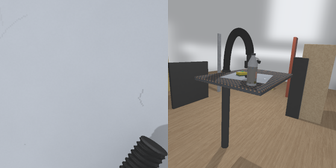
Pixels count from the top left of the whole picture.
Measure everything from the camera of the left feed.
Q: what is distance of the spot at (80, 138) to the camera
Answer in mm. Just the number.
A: 136
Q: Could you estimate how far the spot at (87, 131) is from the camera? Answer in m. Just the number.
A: 0.136
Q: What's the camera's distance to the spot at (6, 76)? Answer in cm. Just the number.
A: 13.1
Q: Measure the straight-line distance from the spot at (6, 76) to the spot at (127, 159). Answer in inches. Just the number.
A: 2.9
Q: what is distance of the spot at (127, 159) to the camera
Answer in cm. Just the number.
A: 12.5
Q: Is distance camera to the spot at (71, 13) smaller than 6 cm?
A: No.
